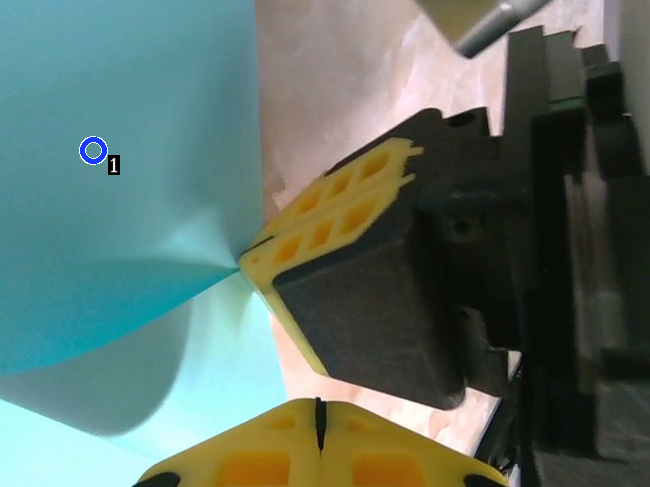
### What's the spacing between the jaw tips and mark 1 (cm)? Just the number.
8.0

